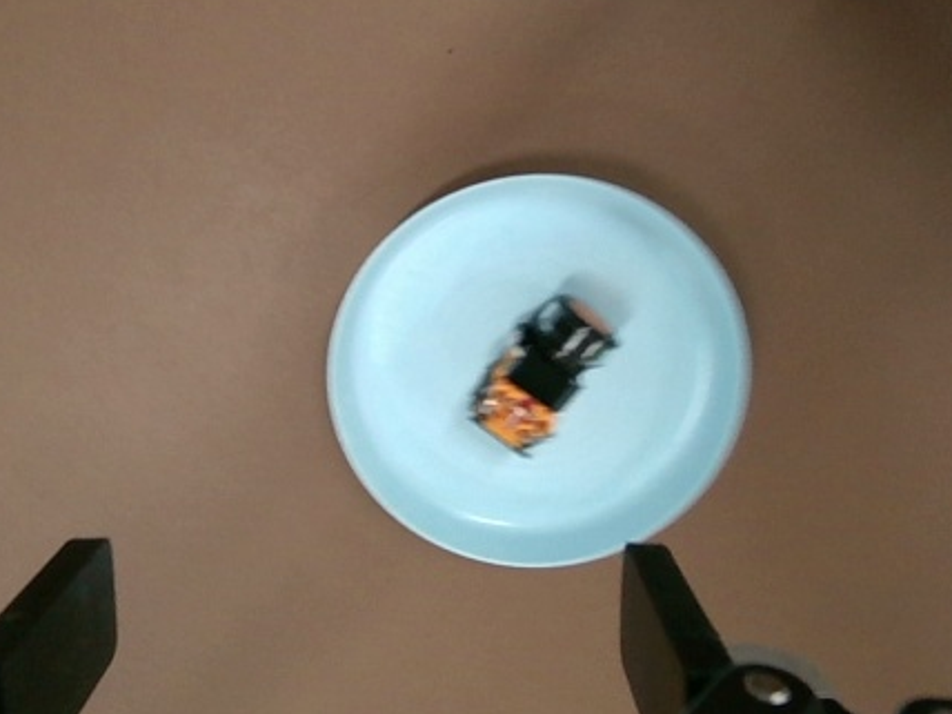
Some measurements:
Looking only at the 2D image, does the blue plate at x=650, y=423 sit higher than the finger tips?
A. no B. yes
B. yes
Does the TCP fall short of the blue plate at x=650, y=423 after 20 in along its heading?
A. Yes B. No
B. No
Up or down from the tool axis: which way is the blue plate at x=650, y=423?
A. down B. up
A. down
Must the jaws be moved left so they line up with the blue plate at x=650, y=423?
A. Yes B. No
B. No
